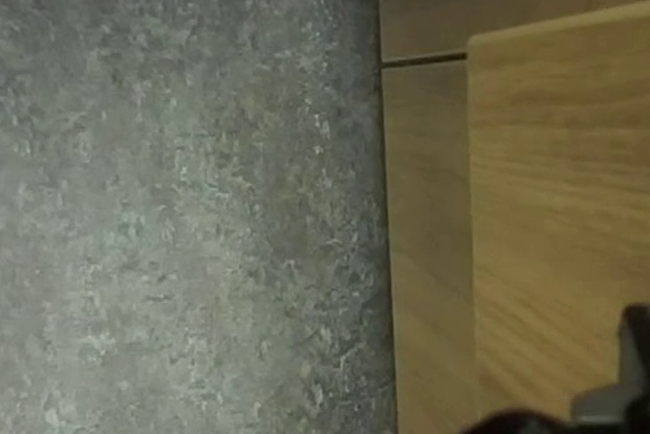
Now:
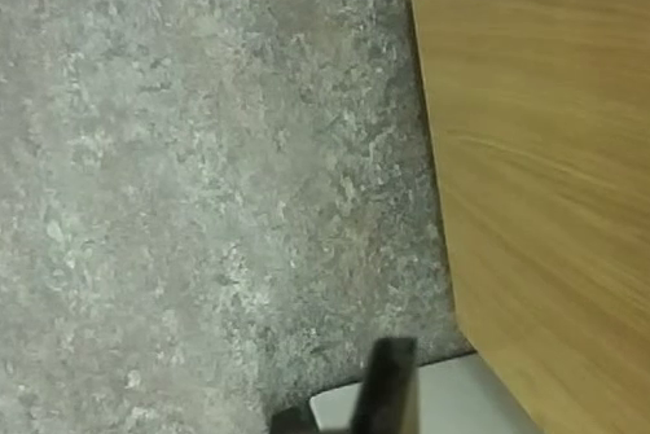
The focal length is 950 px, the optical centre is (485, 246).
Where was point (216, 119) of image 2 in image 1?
[209, 328]
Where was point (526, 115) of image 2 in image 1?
[472, 392]
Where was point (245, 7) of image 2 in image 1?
[246, 235]
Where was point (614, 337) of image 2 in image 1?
out of view
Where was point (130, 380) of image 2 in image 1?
out of view
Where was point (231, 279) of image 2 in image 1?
out of view
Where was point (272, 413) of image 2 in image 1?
out of view
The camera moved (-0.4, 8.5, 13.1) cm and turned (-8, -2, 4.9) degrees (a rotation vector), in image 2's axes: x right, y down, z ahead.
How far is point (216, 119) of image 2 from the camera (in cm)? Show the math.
In image 1: (209, 328)
Lens distortion: small
Without the rotation = (209, 328) rotated by (8, 2, -4.9) degrees = (248, 217)
Parallax in y = 217 − 119 = 98 px
Pixels from centre = 217 − 246 = -29 px
Depth = (focal length × move down − pixels from centre × move ahead) ÷ parallax = (950 × 8.5 − (-29) × 13.1) ÷ 98 = (8075 − (-379.9)) ÷ 98 = 8454.9 ÷ 98 = 86.3 cm
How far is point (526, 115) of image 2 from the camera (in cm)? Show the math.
In image 1: (472, 392)
Lens distortion: small
Without the rotation = (472, 392) rotated by (8, 2, -4.9) degrees = (512, 258)
Parallax in y = 258 − 115 = 143 px
Pixels from centre = 258 − 246 = 12 px
Depth = (focal length × move down − pixels from centre × move ahead) ÷ parallax = (950 × 8.5 − 12 × 13.1) ÷ 143 = (8075 − 157.2) ÷ 143 = 7917.8 ÷ 143 = 55.4 cm
